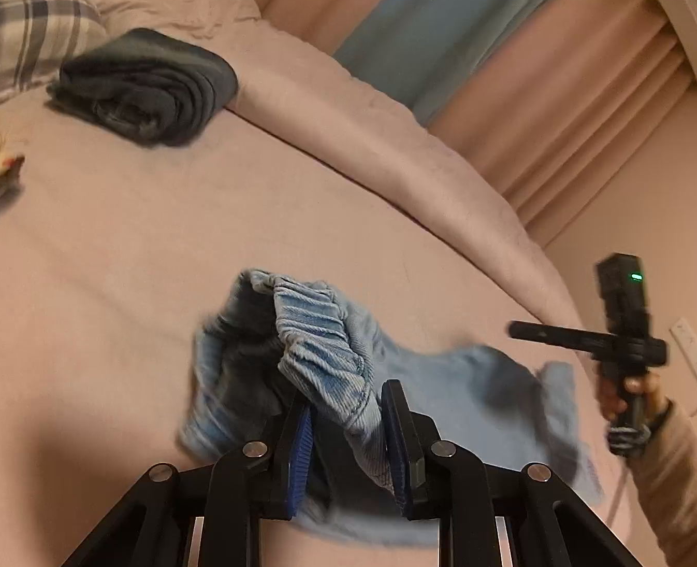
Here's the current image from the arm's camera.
does the camera sit more than 100 millimetres from the folded dark garment at <147, 85> yep
farther from camera: the spot at <314, 95> or the spot at <435, 205>? the spot at <435, 205>
Is the spot at <93, 438> less than 70 millimetres out from the lens? nope
